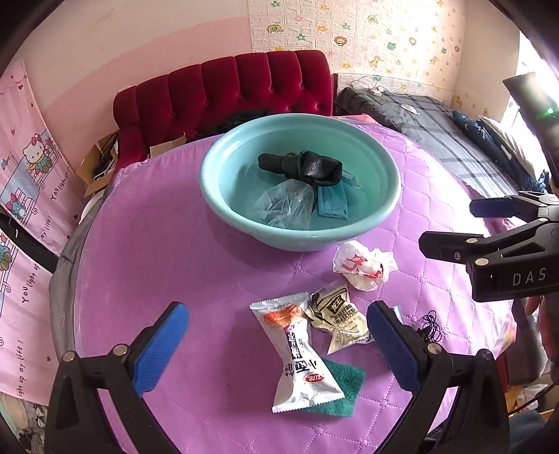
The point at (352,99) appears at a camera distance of 109.7 centimeters.
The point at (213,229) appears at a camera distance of 32.5 centimeters.
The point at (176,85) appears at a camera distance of 79.6 centimeters.
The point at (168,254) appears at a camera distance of 30.0 centimeters.
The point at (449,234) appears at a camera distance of 10.2 centimeters.
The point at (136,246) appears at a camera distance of 30.7 centimeters.
